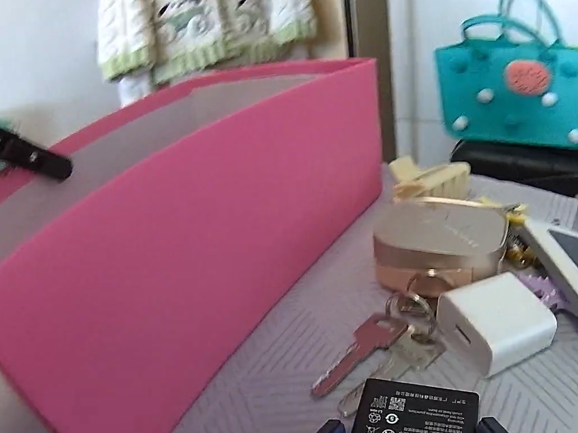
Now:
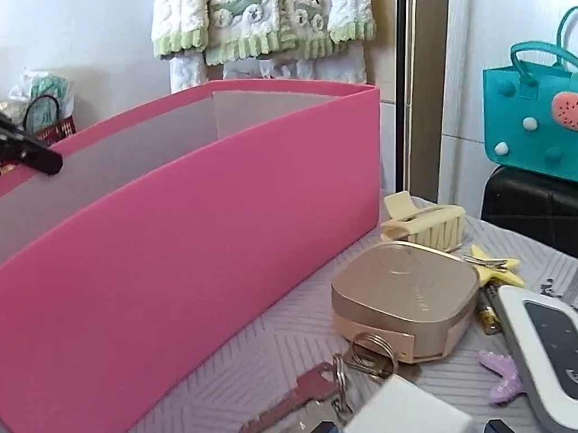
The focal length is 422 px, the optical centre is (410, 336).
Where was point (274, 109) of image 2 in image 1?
[262, 96]
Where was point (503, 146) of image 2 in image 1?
[462, 120]
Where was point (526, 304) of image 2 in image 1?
[551, 232]
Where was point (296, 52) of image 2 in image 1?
[242, 59]
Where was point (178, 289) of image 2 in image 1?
[223, 255]
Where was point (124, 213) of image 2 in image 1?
[172, 173]
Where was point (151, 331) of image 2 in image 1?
[200, 303]
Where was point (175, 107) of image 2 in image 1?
[158, 106]
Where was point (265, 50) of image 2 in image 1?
[212, 60]
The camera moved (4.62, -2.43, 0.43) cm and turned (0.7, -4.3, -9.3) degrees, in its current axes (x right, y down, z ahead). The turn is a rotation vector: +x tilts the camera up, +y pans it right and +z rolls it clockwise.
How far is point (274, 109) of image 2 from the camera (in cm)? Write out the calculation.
In image 1: (262, 96)
Lens distortion: too large to triangulate
Depth ≈ 30.6 cm
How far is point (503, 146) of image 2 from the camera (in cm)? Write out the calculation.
In image 1: (462, 120)
Lens distortion: too large to triangulate
Depth ≈ 75.6 cm
